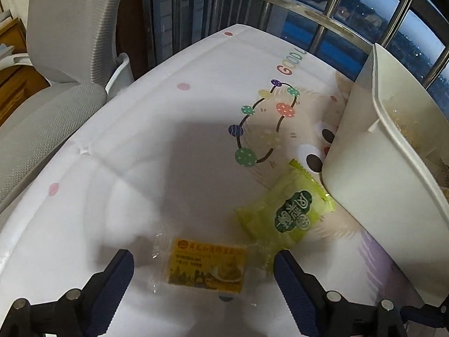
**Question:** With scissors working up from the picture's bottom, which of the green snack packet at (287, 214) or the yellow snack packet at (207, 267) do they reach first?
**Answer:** the yellow snack packet

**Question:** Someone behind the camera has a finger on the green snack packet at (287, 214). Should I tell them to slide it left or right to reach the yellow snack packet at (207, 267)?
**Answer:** left

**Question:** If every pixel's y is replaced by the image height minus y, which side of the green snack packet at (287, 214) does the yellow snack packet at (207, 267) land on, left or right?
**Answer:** left

